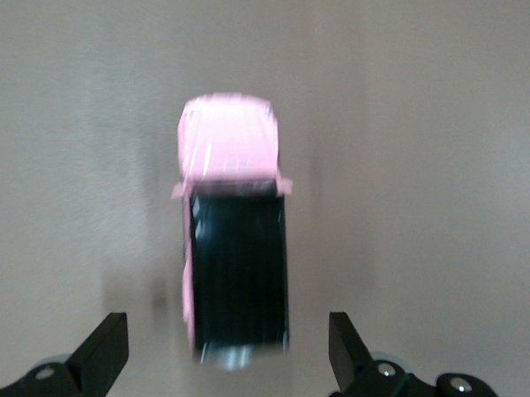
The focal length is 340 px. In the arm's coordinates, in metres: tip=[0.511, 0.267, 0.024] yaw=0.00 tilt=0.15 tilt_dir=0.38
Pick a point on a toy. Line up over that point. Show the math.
Toy: at (230, 270)
Spot straight below the gripper: (229, 318)
Error right in the picture: about 0.000 m
Error up in the picture: about 0.031 m
Picture right, in the arm's axes = (cos(yaw), sin(yaw)) = (cos(0.00), sin(0.00)) = (1.000, 0.000)
Picture up, in the arm's axes = (-sin(yaw), cos(yaw)) = (0.000, 1.000)
Move = error right * picture right + error up * picture up = 0.000 * (1.000, 0.000) + 0.031 * (0.000, 1.000) = (0.000, 0.031) m
Goal = tip + move = (0.511, 0.267) + (0.000, 0.031) = (0.511, 0.298) m
Length of the move = sqrt(0.000^2 + 0.031^2) = 0.031 m
Lined up to begin with (within 0.02 m)? 0.031 >= 0.02, so no
